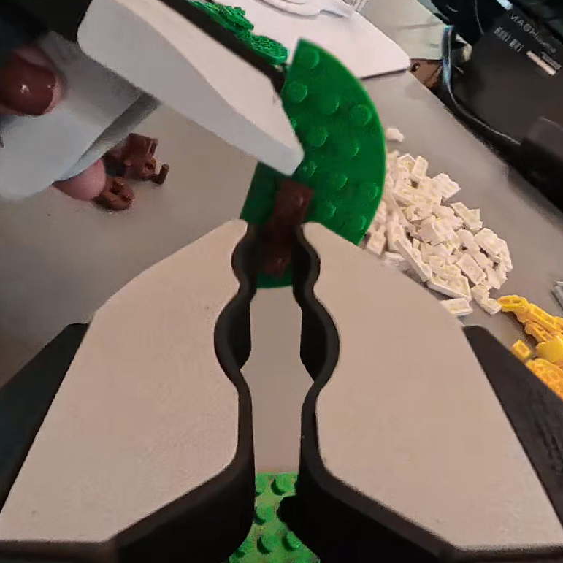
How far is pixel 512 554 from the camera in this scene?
6.4 cm

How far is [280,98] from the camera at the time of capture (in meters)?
0.138

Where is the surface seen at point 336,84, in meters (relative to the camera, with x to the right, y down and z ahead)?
(0.013, -0.046, 0.134)

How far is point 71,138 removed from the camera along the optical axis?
0.448 ft

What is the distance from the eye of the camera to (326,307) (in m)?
0.100

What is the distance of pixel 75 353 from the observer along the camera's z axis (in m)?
0.090

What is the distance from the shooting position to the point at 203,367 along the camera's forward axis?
3.45 inches

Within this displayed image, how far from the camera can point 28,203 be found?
21.4cm

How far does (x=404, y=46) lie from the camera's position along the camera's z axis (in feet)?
1.725

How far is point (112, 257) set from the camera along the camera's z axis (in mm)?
215
